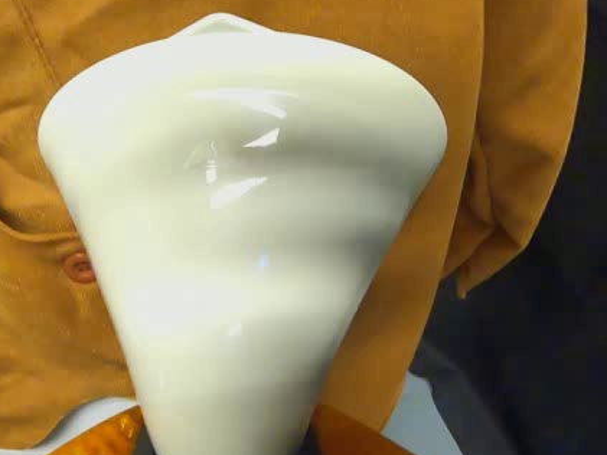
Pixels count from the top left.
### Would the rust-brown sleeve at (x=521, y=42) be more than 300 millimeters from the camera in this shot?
Nope.

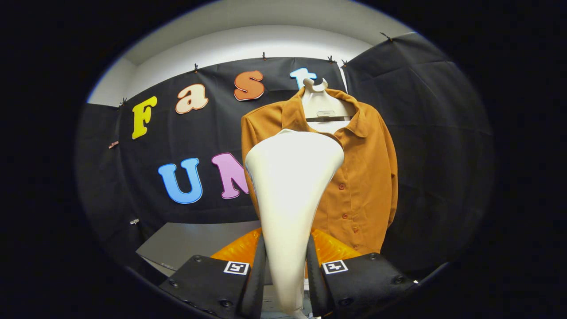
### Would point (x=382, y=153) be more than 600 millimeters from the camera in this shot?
Nope.

